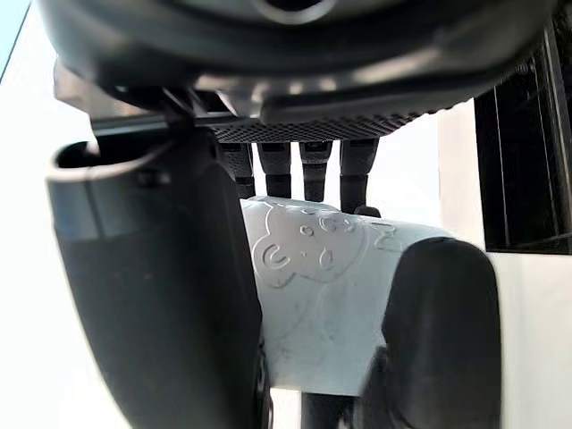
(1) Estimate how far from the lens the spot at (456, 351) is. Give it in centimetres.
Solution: 5.7 centimetres
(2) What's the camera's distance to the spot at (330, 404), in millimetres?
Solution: 91 millimetres
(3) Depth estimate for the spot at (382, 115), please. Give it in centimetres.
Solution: 6.5 centimetres
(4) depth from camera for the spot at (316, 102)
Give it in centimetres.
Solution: 5.4 centimetres
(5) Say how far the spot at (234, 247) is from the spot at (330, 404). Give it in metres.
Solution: 0.068 metres
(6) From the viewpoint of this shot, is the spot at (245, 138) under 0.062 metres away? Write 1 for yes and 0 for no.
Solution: 0
